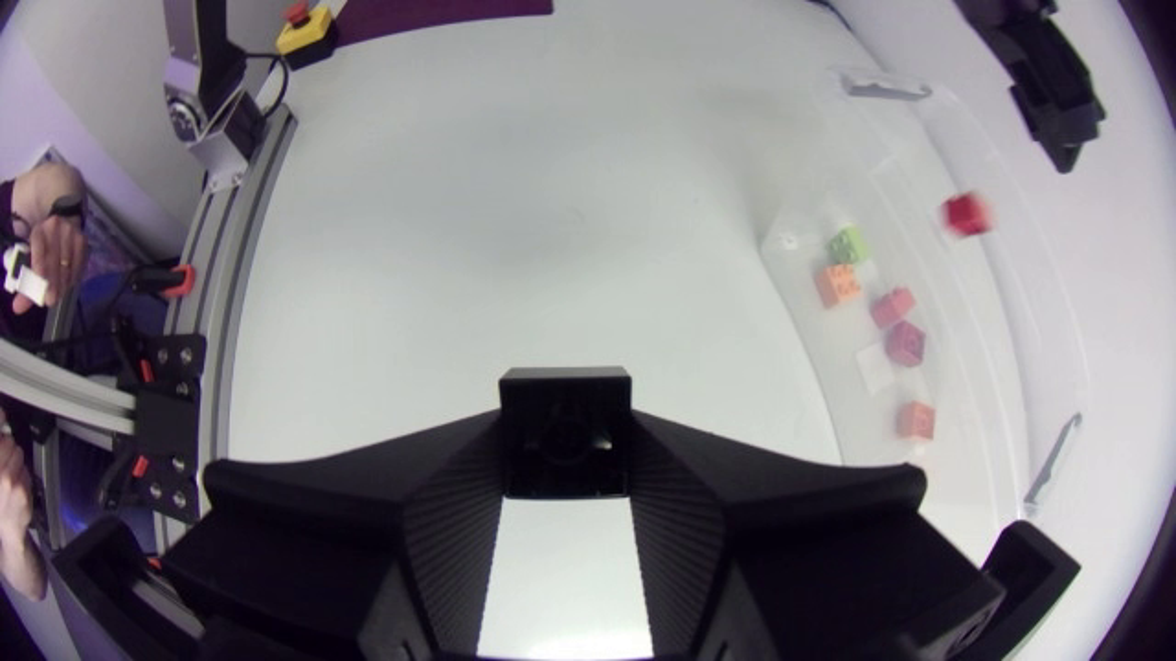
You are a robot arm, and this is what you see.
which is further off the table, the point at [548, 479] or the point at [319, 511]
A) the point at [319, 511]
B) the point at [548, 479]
A) the point at [319, 511]
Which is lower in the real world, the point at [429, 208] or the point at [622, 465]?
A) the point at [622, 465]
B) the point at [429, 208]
B) the point at [429, 208]
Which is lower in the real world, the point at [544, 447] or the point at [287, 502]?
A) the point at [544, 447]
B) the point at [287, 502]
A) the point at [544, 447]
